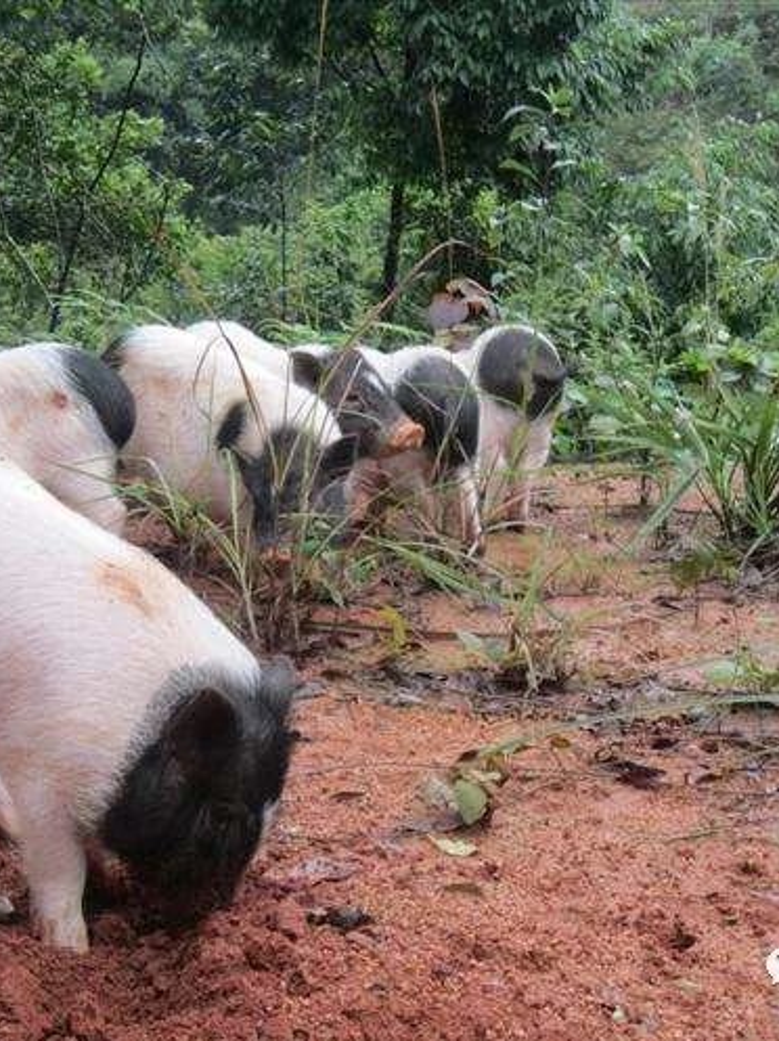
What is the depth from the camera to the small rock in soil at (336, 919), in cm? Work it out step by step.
Edges: (307, 918), (374, 918)
Real span across the view ≈ 13.9 cm
Apparent span = 374 - 307 = 67 px
Focal length ≈ 1420 px
Depth = focal length · real span / apparent span = 1420 · 13.9 / 67 = 294.6 cm
